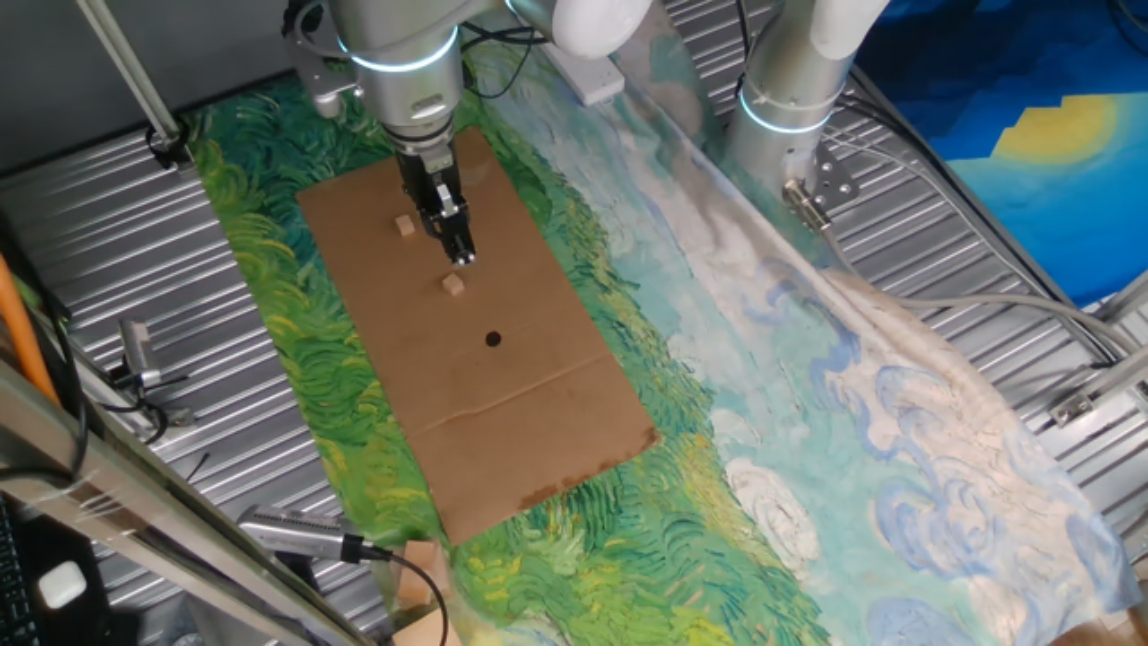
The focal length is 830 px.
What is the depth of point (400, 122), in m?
0.740
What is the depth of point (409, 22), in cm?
64.3
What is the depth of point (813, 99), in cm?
103.5
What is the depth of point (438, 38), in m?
0.677
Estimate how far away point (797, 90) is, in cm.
102.0
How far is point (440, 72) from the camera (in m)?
0.707
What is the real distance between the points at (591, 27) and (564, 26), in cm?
2.0
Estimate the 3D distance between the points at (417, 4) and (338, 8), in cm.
6.2
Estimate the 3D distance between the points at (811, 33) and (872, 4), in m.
0.069
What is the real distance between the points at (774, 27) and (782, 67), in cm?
4.7
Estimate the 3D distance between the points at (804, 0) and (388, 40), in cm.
49.1
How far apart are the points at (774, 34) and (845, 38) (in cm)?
8.5
